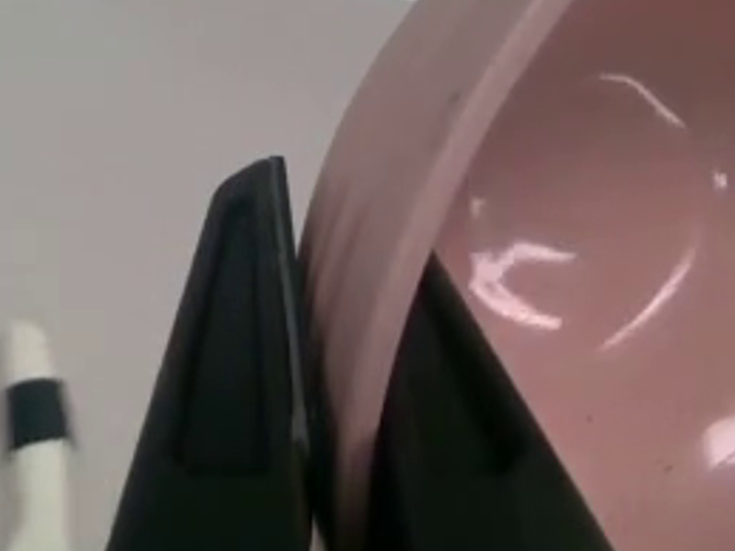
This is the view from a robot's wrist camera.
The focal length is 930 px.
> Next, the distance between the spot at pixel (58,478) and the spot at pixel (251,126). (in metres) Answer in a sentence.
I'd say 0.267 m.
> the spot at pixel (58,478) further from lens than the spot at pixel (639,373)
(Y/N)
Y
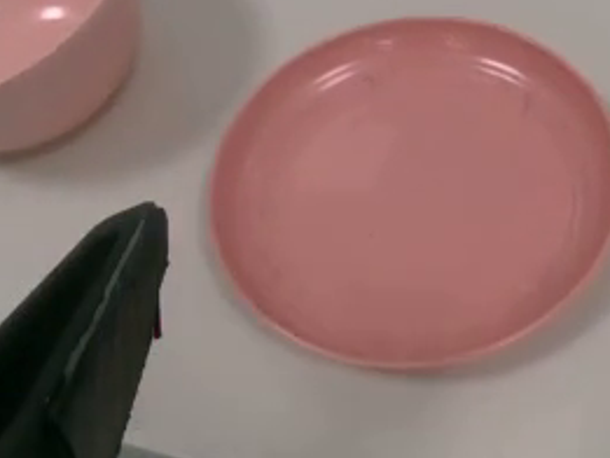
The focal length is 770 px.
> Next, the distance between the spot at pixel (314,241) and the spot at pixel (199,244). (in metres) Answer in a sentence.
I'd say 0.055 m.
